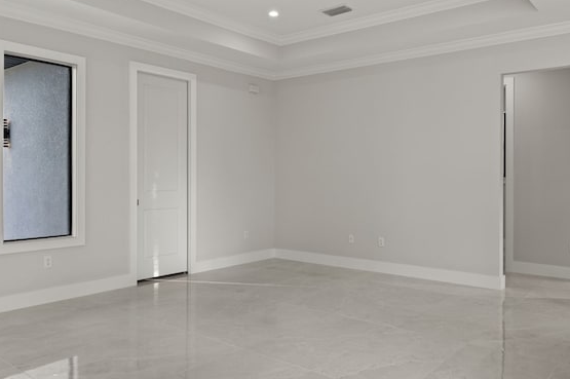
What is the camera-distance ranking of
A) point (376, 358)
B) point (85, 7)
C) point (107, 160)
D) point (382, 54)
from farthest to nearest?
point (382, 54)
point (107, 160)
point (85, 7)
point (376, 358)

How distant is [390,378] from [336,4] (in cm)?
380

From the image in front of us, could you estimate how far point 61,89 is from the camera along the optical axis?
15.7ft

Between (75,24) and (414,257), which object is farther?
(414,257)

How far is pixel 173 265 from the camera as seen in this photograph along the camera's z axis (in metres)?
5.89

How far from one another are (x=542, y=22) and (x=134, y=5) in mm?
4087

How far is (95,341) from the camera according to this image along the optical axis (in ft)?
11.7

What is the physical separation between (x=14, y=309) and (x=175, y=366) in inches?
83.9

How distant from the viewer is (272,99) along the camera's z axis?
7.27m

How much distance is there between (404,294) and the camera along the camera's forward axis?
16.7 feet

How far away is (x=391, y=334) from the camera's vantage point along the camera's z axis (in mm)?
3803

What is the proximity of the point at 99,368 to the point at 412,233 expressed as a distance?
4045 millimetres

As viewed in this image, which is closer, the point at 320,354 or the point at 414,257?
the point at 320,354

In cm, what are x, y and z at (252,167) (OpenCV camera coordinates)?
(-48, -32, 695)

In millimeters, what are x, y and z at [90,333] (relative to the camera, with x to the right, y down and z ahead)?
(-1529, 1131, 3750)

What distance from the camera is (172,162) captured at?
5.84m

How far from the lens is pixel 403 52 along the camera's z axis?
5.87 m

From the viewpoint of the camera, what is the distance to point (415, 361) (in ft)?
10.7

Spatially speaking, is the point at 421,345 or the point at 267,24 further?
the point at 267,24

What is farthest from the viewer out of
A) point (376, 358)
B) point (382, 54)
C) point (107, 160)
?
point (382, 54)

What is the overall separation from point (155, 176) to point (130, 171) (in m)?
0.40

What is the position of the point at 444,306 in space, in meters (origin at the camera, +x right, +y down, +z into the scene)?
(1.52, 1.12, 4.63)

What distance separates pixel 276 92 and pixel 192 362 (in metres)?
4.87
